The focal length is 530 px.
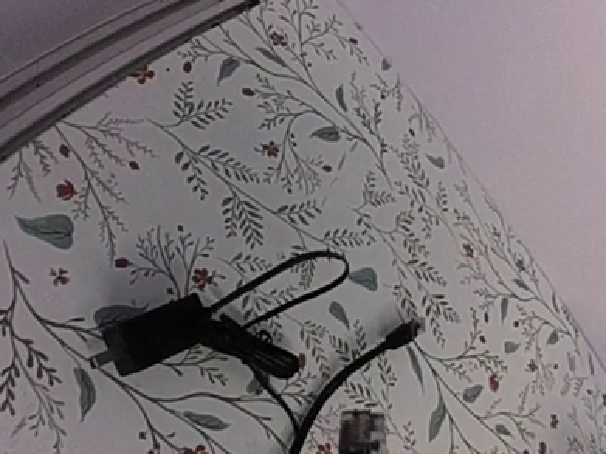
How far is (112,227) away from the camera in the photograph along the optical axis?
29.3cm

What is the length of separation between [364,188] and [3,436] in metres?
0.317

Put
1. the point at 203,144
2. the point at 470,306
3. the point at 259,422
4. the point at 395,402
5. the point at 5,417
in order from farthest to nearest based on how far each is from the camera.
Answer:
1. the point at 470,306
2. the point at 395,402
3. the point at 203,144
4. the point at 259,422
5. the point at 5,417

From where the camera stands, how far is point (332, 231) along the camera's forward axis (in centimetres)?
39.1

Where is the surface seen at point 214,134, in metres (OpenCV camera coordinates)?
(-0.061, -0.063, 0.356)

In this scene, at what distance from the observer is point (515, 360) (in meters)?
0.478

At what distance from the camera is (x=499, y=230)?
0.531 metres

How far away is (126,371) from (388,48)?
38.9 centimetres

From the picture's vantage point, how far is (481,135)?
19.72 inches

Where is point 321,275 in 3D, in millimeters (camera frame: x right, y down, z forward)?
(13, 34, 372)

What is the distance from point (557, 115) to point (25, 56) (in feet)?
1.446

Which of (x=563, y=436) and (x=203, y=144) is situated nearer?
(x=203, y=144)

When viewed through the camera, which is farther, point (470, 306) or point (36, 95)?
point (470, 306)

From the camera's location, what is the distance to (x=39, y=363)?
9.64 inches

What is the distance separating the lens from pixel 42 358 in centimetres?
24.6

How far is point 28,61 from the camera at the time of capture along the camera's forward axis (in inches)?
12.25

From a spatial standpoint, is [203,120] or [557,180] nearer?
[203,120]

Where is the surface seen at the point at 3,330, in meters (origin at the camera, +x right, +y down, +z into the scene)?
(-0.154, 0.052, 0.239)

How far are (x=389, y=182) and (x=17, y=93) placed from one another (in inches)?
11.86

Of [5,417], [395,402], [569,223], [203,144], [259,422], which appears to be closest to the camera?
[5,417]

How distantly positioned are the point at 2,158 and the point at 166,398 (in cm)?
16.7

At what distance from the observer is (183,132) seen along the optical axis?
34.1 centimetres

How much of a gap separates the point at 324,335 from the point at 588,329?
401mm
